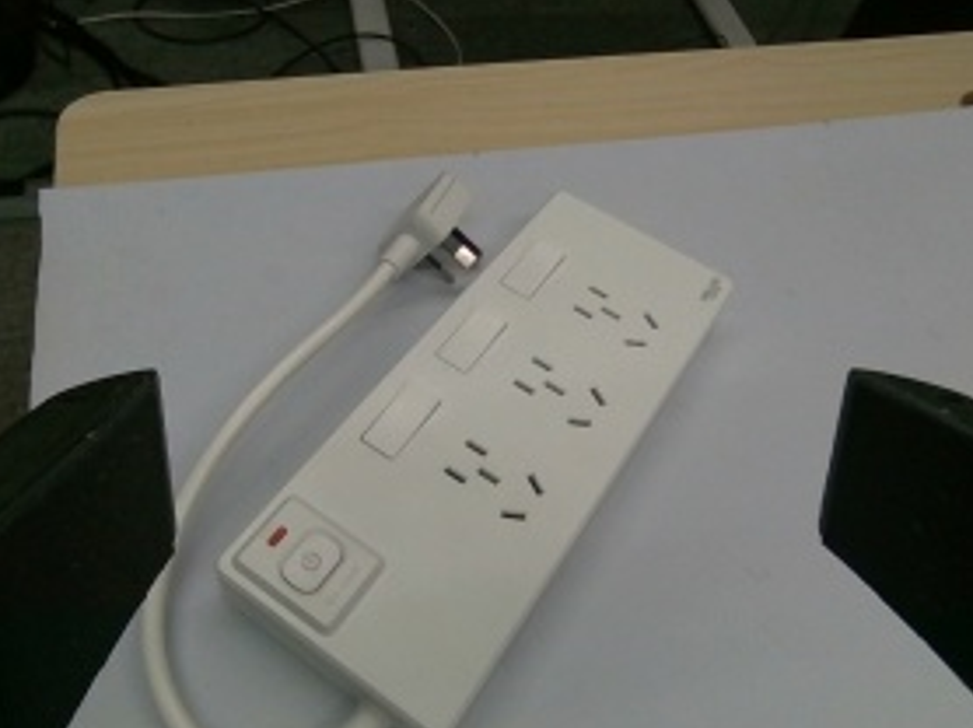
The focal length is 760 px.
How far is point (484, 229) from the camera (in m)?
0.34
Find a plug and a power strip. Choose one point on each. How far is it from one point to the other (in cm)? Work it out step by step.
Plug: at (428, 243), depth ≈ 30.3 cm
Power strip: at (393, 561), depth ≈ 23.4 cm
Gap across the image ≈ 11.2 cm
Depth gap = 30.3 − 23.4 = 6.9 cm
Straight-line distance = √(gap across the image² + depth gap²) = √(11.2² + 6.9²) = 13.2 cm
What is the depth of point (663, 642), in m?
0.25
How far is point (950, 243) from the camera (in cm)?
36.6
